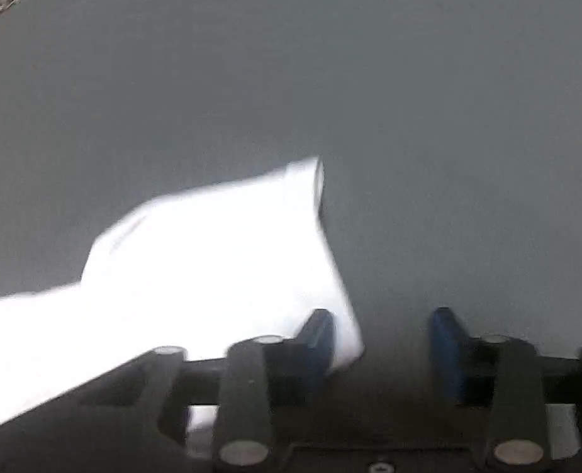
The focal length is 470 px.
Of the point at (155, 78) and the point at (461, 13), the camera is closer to the point at (461, 13).
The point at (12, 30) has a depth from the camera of three hundred seven millimetres.
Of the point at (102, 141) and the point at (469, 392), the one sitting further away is the point at (102, 141).
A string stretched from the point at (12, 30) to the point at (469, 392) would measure three hundred ninety-six millimetres.
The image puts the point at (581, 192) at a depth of one hundred fifty-four millimetres.
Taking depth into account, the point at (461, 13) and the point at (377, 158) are ninety-two millimetres apart.
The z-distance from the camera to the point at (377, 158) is one hundred eighty-one millimetres.
